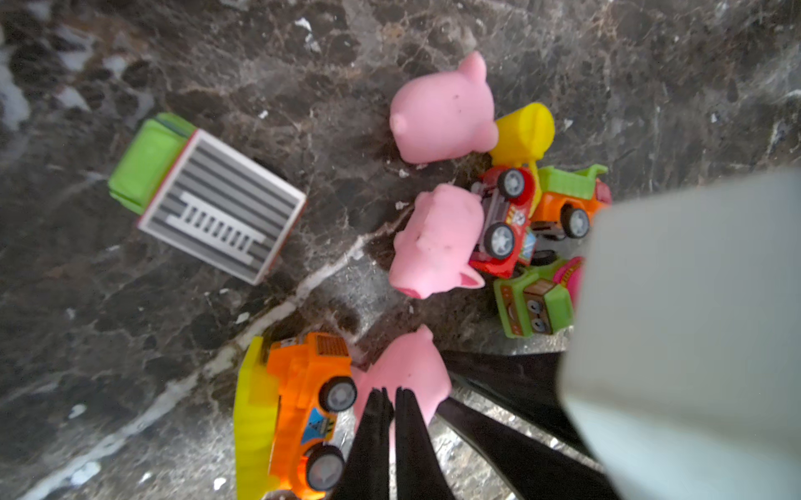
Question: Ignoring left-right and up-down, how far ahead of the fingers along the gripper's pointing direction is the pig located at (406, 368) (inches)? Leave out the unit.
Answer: 0.7

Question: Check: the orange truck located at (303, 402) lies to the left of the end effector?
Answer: Yes

